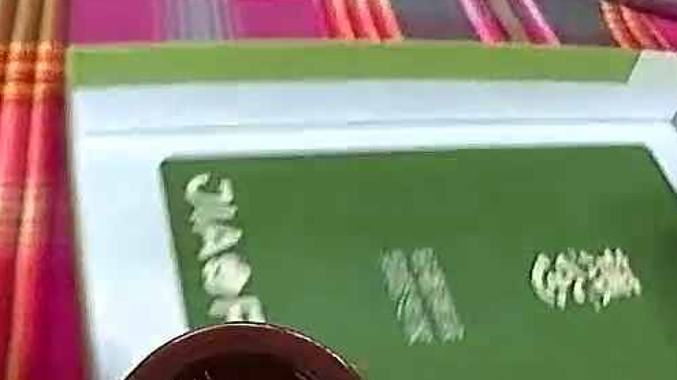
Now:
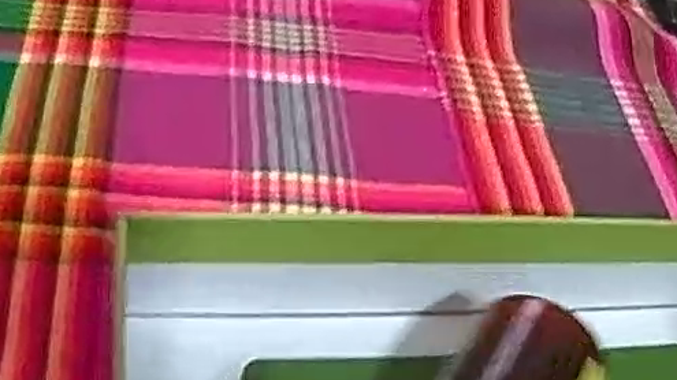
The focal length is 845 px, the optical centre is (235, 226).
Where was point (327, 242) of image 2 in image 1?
[218, 69]
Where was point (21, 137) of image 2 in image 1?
[1, 34]
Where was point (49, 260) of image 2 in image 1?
[26, 104]
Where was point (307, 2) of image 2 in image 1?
out of view
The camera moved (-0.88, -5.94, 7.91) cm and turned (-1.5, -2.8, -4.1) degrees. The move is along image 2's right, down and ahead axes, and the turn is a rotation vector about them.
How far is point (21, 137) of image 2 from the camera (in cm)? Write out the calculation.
Match in image 1: (1, 34)
Lens distortion: too large to triangulate
Estimated depth ≈ 21.6 cm
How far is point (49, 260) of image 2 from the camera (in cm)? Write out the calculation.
Match in image 1: (26, 104)
Lens distortion: small
With the camera's turn undone = (26, 104) rotated by (1.5, 2.8, 4.1) degrees = (78, 70)
Disparity in y = 70 − 260 = -190 px
Pixels from centre = 70 − 226 = -156 px
Depth = (focal length × move down − pixels from centre × move ahead) / disparity = (845 × (-5.94) − (-156) × 7.91) / (-190) = (-5019.3 − (-1233.96)) / (-190) = -3785.34 / (-190) = 19.9 cm
